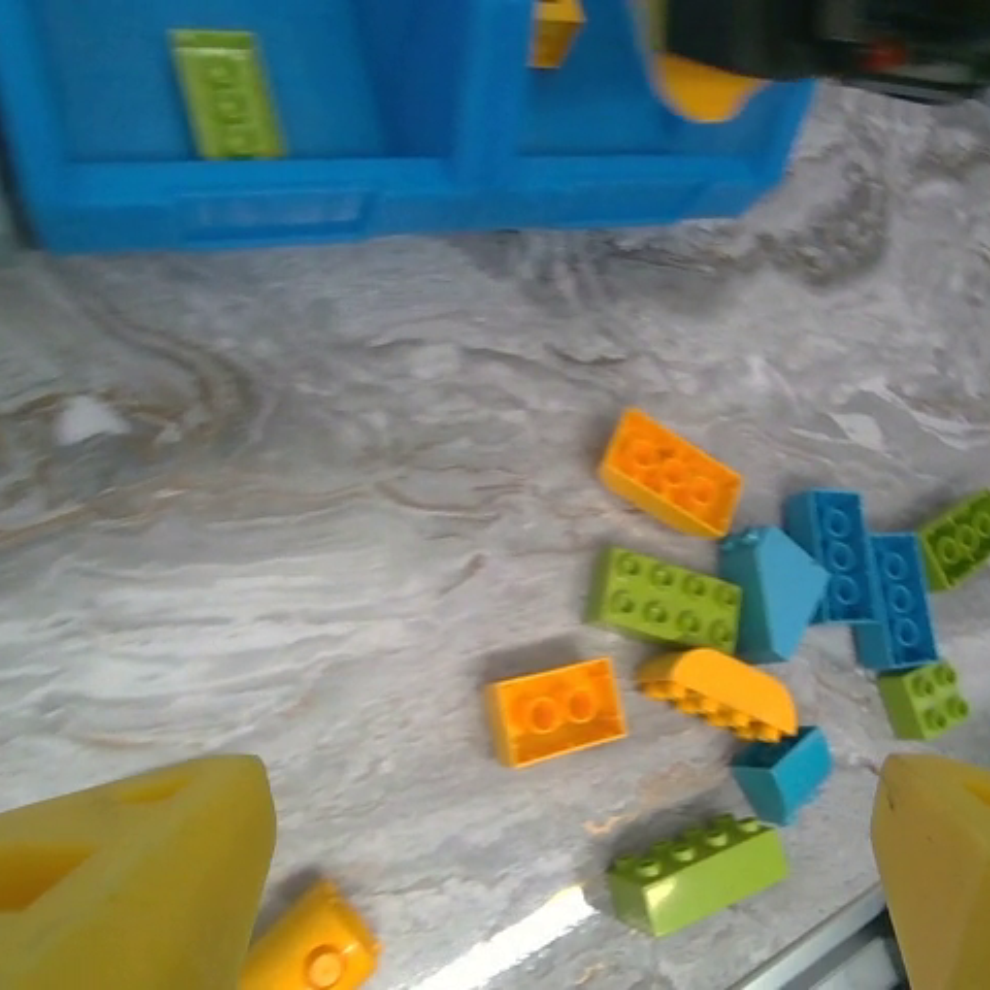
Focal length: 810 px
Cropping away the lower part of the picture bit by bit, which of the lime green brick at column 722, row 861 or the blue brick at column 782, row 582 is the last to remain? -> the blue brick
To tow the square green brick at column 925, row 702 farther from the lime green brick at column 722, row 861, which way should the robot drag it, left or right? -> right
If I poke the left side of the lime green brick at column 722, row 861, as seen in the image, does it move closer to the square green brick at column 925, row 702? -> yes
